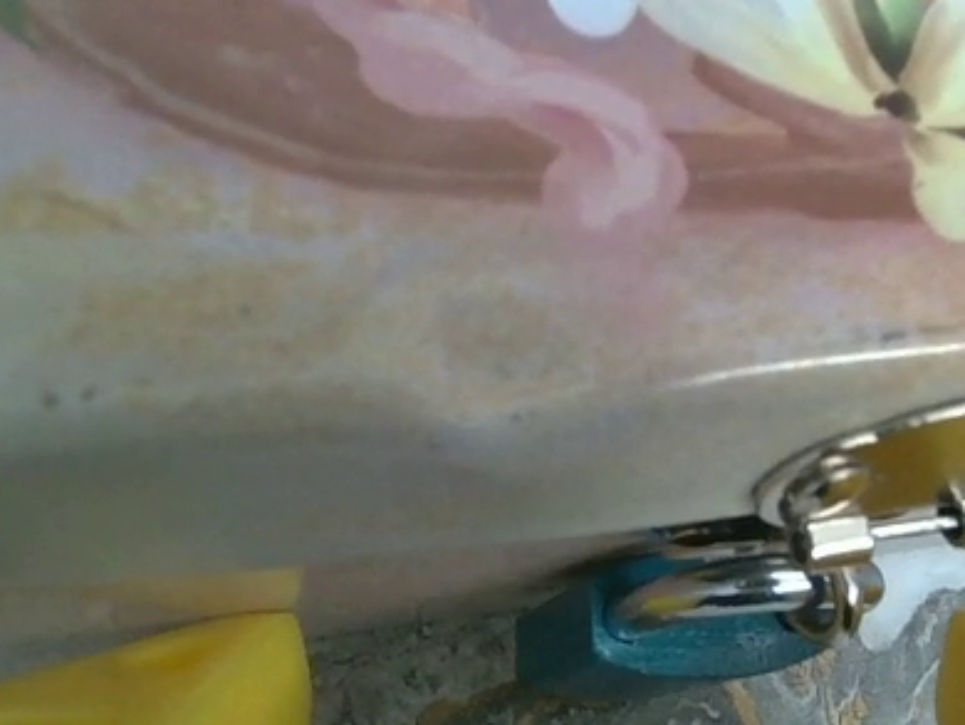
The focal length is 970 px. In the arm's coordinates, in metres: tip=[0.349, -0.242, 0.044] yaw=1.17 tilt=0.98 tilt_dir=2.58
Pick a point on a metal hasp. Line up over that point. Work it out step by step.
Metal hasp: pixel (946, 461)
Where the gripper would land: (611, 659)
Error right in the picture ≈ 0.012 m
Error up in the picture ≈ 0.007 m
Picture right, in the arm's axes = (cos(yaw), sin(yaw)) = (cos(1.17), sin(1.17)) = (0.390, 0.921)
Picture up, in the arm's axes = (-sin(yaw), cos(yaw)) = (-0.921, 0.390)
Move = error right × picture right + error up × picture up = 0.012 × (0.390, 0.921) + 0.007 × (-0.921, 0.390) = (-0.002, 0.014) m
Goal = tip + move = (0.349, -0.242) + (-0.002, 0.014) = (0.347, -0.228) m
Distance to move = √((-0.002)² + 0.014²) = 0.014 m
Lined up before the move (within 0.02 m)? 0.014 < 0.02, so yes
